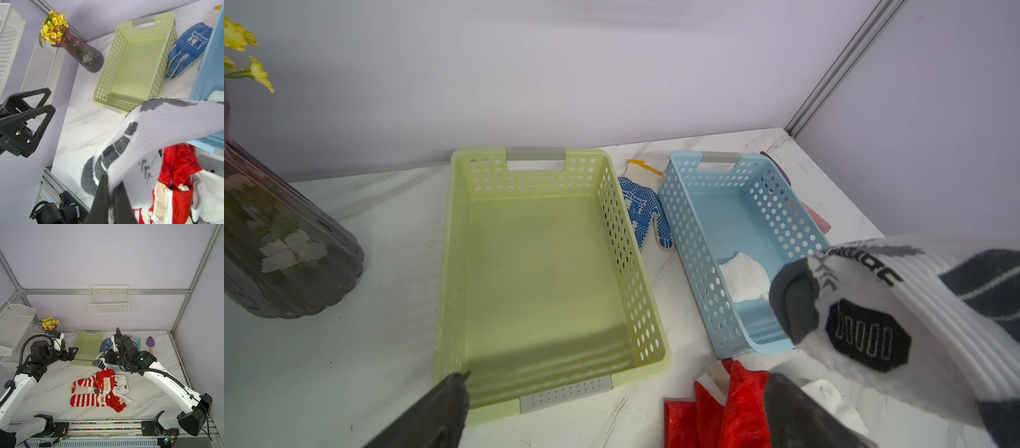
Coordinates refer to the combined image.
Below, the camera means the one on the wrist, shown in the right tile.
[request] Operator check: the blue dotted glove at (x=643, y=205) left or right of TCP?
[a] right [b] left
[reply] [a] right
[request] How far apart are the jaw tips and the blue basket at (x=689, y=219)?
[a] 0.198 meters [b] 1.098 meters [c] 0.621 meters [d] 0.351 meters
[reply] [d] 0.351 meters
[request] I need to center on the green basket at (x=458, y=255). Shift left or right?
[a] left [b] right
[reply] [a] left
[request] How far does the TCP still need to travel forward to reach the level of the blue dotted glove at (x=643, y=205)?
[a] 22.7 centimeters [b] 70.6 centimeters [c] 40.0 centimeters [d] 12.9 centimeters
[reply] [c] 40.0 centimeters
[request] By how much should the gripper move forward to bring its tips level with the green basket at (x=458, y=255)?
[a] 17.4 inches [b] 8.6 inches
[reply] [b] 8.6 inches
